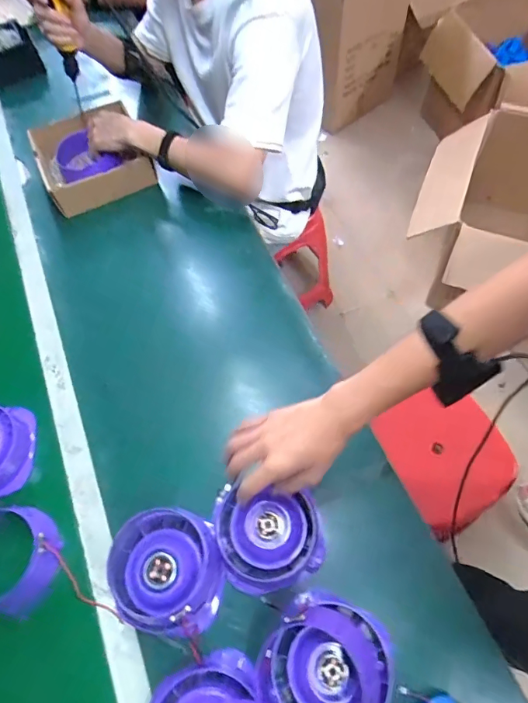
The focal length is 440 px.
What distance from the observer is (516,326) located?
37.0cm

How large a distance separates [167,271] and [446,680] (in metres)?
0.715

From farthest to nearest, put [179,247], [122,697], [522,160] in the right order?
[522,160]
[179,247]
[122,697]

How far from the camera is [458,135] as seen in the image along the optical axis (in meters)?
1.389

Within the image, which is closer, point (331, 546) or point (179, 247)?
point (331, 546)

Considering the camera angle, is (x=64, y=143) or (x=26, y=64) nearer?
(x=64, y=143)

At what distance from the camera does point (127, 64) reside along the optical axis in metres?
0.883

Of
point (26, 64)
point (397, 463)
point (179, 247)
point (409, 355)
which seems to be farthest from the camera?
point (26, 64)

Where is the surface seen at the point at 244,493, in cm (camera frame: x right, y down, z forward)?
(-2.1, 15.1, 47.1)

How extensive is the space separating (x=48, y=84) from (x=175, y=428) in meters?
0.895

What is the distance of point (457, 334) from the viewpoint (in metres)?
0.388

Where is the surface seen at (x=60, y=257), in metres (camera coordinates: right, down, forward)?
(-0.373, -0.173, 0.809)

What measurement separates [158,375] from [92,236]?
0.310 metres

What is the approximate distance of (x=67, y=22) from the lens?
744mm

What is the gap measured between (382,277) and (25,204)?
3.638ft

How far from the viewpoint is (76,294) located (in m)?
0.777

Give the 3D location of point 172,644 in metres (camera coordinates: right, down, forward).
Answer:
(-0.113, 0.364, 0.549)

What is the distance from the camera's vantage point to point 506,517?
118.8 cm

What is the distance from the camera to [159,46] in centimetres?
94.9

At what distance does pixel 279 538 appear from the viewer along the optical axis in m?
0.534

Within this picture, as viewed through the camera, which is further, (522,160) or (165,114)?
(522,160)

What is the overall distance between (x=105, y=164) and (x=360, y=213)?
43.70 inches

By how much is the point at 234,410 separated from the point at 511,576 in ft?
2.852
